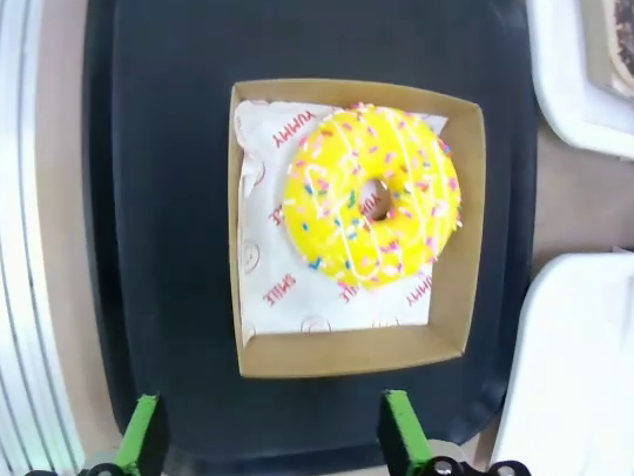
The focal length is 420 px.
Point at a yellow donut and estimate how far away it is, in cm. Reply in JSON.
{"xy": [366, 142], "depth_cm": 19.7}
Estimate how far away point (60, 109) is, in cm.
19.4
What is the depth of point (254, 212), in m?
0.225
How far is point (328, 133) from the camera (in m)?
0.197
